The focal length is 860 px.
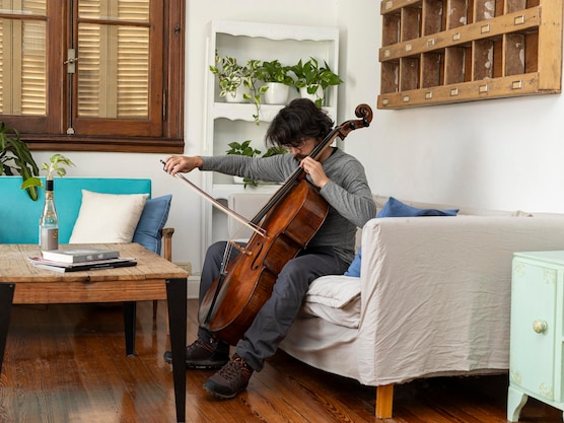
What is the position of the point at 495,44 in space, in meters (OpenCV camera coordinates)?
(0.92, -0.72, 3.68)

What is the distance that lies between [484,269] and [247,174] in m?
1.29

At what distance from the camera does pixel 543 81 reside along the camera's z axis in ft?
10.8

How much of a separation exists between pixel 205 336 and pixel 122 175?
6.60 feet

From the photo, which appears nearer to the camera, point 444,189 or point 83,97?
point 444,189

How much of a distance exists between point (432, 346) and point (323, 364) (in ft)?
1.49

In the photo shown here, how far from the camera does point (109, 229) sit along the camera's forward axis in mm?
4395

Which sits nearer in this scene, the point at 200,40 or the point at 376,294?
the point at 376,294

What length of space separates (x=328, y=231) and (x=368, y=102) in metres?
1.81

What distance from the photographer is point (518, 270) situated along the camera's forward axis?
112 inches

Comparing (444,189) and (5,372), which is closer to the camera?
(5,372)

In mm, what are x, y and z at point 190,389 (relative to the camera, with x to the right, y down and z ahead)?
(-338, 653, 3175)

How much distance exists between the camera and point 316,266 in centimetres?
323

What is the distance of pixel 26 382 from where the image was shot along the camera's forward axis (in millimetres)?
3222

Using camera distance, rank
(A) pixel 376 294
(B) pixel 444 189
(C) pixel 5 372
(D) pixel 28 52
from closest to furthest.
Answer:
(A) pixel 376 294
(C) pixel 5 372
(B) pixel 444 189
(D) pixel 28 52

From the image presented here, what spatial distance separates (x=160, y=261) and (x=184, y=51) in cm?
253

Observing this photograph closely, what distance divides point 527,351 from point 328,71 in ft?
9.17

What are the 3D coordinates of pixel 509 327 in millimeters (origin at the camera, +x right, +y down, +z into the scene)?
(794, 403, 2992)

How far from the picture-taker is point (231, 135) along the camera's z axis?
5.45 m

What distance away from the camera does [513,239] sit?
2.97 m

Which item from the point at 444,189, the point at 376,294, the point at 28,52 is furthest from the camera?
the point at 28,52

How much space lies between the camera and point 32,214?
4.50m

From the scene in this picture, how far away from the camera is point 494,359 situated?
9.75 feet
